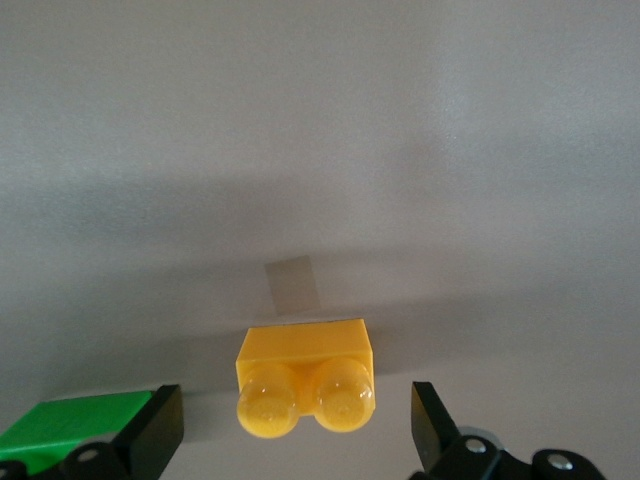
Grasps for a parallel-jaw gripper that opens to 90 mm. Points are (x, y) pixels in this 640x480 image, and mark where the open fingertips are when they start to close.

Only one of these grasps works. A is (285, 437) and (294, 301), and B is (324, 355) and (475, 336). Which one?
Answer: A

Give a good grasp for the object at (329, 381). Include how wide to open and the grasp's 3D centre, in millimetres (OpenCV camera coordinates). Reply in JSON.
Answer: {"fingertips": [[295, 429], [317, 309]], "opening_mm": 67, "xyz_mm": [-9, 64, 196]}

